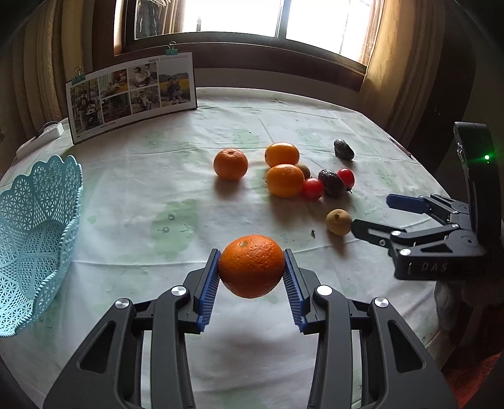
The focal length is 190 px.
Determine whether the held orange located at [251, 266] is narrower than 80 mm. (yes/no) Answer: yes
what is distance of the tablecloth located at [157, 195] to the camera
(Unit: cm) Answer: ~19.8 cm
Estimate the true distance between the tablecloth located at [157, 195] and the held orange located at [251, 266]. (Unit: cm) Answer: ~15.0 cm
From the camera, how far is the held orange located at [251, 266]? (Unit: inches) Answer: ~3.8 in
